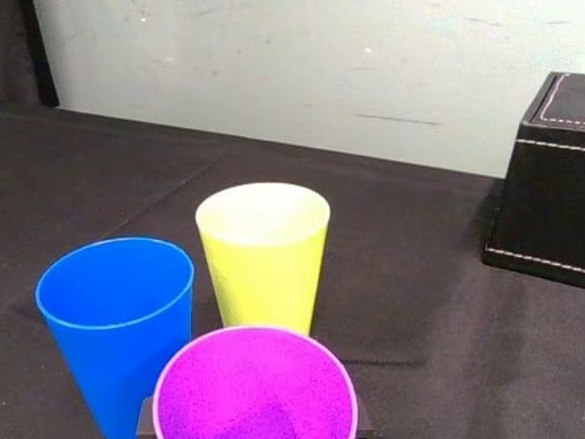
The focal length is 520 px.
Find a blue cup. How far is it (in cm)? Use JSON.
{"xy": [117, 326], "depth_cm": 18.3}
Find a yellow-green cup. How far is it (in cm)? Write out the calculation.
Pixel: (261, 256)
Edge pixels: (203, 248), (322, 262)
Size in pixels = sqrt((322 - 203)**2 + (262 - 248)**2) = 120 px
True size ~ 5.6 cm
Distance from the camera = focal length * true size / size in pixels = 520 * 5.6 / 120 = 24.3 cm
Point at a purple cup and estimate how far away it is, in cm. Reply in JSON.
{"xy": [253, 417], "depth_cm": 19.2}
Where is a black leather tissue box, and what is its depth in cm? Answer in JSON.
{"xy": [569, 186], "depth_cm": 29.0}
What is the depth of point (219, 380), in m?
0.183
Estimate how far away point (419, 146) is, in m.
0.727
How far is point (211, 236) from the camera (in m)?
0.232
